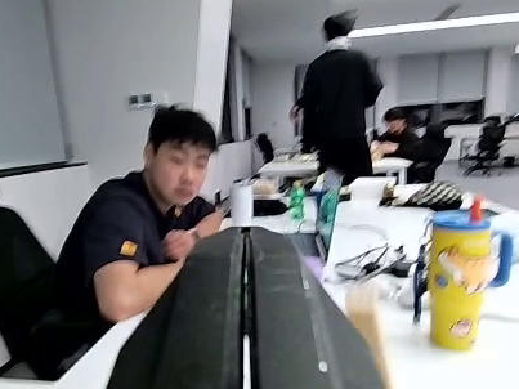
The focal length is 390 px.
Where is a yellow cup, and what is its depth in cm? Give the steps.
Position in the image: (459, 275)
Endpoints: (462, 349), (474, 222)
Size in pixels = √((474 - 462)² + (349 - 222)²) = 128 px
Real size ≈ 20.3 cm
Depth = focal length × real size / size in pixels = 390 × 20.3 / 128 = 61.9 cm
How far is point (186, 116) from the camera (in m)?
1.054
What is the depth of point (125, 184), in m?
1.046
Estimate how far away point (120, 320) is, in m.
0.783
